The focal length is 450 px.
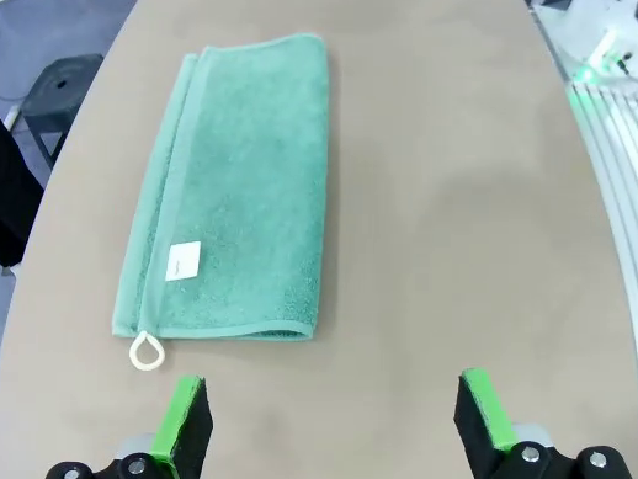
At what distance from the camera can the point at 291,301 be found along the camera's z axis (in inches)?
13.38

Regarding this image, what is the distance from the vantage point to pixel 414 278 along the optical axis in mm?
367

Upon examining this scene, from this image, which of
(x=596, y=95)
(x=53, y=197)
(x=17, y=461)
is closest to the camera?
(x=17, y=461)

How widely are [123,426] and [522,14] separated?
2.310 feet

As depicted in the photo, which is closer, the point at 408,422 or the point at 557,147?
the point at 408,422

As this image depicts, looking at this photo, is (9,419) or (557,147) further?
(557,147)

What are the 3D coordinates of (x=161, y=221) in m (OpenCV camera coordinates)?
(-0.146, -0.018, 0.400)

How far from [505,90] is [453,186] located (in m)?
0.165

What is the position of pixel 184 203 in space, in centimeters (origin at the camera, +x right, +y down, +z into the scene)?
(-12.7, -3.4, 40.8)

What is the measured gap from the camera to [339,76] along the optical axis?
18.97 inches

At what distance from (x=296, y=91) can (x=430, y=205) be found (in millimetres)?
191

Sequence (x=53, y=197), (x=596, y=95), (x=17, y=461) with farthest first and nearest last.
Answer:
(x=596, y=95)
(x=53, y=197)
(x=17, y=461)

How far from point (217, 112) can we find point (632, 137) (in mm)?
665

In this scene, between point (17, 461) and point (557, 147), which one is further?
point (557, 147)

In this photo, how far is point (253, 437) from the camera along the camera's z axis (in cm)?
31.2

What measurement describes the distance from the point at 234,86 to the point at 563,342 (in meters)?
0.422

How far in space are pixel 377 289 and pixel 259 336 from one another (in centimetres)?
10.3

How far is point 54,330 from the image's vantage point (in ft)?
1.161

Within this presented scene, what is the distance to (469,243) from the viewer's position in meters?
0.381

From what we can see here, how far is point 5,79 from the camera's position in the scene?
1926 mm

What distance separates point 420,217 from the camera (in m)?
0.394

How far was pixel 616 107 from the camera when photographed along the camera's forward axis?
2.138 feet

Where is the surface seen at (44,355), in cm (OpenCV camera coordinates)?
(-24.9, 10.1, 34.3)
